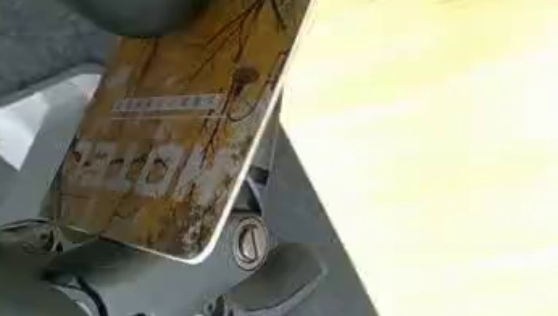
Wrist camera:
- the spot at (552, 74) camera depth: 11.5 inches
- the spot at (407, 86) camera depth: 11.3 inches
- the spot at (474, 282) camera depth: 16.7 inches
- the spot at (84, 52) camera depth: 48.6 inches
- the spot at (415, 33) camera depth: 10.4 inches
